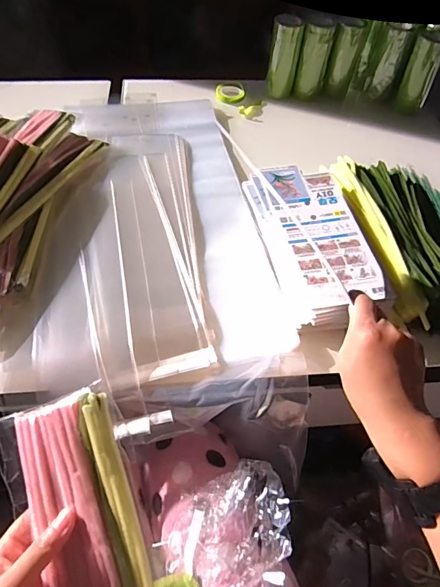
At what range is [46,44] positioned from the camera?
5.977 ft

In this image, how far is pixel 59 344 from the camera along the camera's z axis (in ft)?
1.705

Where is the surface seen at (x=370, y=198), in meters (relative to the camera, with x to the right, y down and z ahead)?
(0.236, -0.148, 0.656)

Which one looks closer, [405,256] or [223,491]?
[223,491]

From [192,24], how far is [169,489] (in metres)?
2.383

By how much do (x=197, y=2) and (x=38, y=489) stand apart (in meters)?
2.480

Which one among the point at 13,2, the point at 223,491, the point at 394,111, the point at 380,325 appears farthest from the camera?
the point at 13,2

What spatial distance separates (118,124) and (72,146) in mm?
138

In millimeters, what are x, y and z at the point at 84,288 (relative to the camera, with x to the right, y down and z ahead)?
(-184, -7, 571)

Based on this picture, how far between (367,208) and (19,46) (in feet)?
5.683

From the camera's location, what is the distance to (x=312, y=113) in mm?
954

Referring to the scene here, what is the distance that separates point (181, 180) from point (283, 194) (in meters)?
0.190

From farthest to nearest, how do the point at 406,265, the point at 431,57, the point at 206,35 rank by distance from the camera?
the point at 206,35, the point at 431,57, the point at 406,265

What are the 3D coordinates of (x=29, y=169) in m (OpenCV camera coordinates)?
(-0.295, -0.192, 0.649)

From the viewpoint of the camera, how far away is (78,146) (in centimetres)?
73.2

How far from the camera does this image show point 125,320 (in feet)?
1.745

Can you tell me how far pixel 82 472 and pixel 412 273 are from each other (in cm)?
46.7

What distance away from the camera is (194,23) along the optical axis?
87.64 inches

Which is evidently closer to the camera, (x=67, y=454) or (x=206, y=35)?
(x=67, y=454)

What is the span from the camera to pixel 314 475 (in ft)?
3.027

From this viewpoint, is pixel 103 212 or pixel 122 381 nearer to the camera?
pixel 122 381

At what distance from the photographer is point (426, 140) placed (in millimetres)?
896

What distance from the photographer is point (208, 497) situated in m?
0.481
